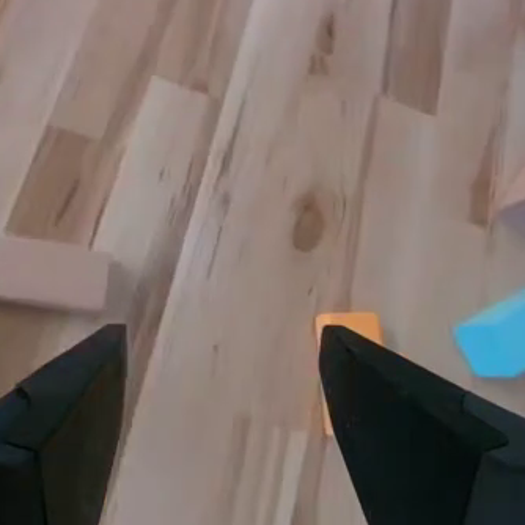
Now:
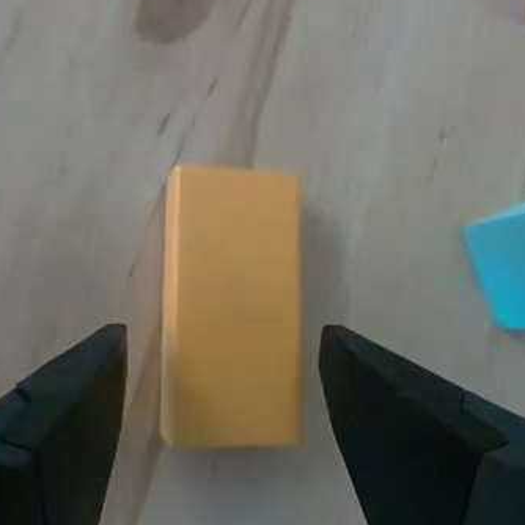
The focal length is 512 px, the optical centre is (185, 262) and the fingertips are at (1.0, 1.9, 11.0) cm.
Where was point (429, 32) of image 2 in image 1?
[424, 232]
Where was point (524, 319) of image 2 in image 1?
[486, 371]
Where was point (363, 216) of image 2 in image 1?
[405, 328]
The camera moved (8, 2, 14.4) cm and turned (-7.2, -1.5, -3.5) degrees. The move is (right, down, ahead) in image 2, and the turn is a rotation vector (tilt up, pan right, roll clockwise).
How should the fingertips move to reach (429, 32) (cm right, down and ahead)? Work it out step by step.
In image 1: (424, 232)
Lens distortion: small
With the camera's turn undone = (424, 232) rotated by (7.2, 1.5, 3.5) degrees = (447, 181)
Shift in y = 181 - 32 = 149 px
Pixels from centre = 181 - 262 = -81 px
Depth = (focal length * move down - pixels from centre * move ahead) / shift = (512 * 2 - (-81) * 14.4) / 149 = (1024 - (-1166.4)) / 149 = 2190.4 / 149 = 14.7 cm
Right of the camera = (x - centre x) * depth / focal length = (429 - 185) * 14.7 / 512 = 7.0 cm
Down from the camera = (y - centre y) * depth / focal length = (32 - 262) * 14.7 / 512 = -6.6 cm
Offset = (right, down, depth) - fingertips = (7.0, -6.6, 14.7) - (1.0, 1.9, 11.0) = (6.0, -8.5, 3.7) cm
Between the fingers? no
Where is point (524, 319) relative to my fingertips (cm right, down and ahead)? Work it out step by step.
In image 1: (486, 371)
Lens distortion: small, but the parallax is too slight for a reliable depth
Depth ~ 12.7 cm
Right of the camera = (x - centre x) * depth / focal length = (524 - 185) * 12.7 / 512 = 8.4 cm
Down from the camera = (y - centre y) * depth / focal length = (319 - 262) * 12.7 / 512 = 1.4 cm
Offset = (right, down, depth) - fingertips = (8.4, 1.4, 12.7) - (1.0, 1.9, 11.0) = (7.4, -0.5, 1.7) cm
Between the fingers? no
